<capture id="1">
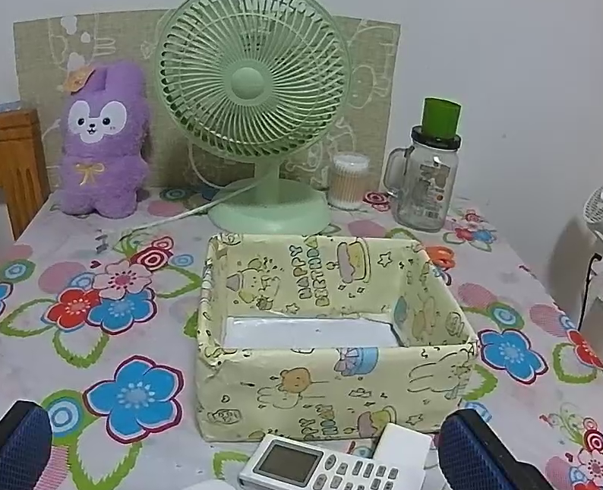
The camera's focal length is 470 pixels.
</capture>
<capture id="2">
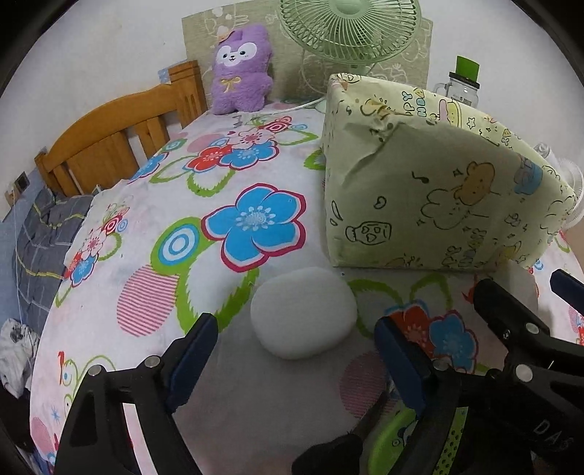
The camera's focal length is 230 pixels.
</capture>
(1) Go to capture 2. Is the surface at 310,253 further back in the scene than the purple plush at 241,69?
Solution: no
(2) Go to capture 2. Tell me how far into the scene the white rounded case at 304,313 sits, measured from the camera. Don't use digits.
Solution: eleven centimetres
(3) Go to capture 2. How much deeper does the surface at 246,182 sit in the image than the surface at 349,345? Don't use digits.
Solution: ten centimetres
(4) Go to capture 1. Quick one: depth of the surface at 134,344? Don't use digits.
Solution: forty-one centimetres
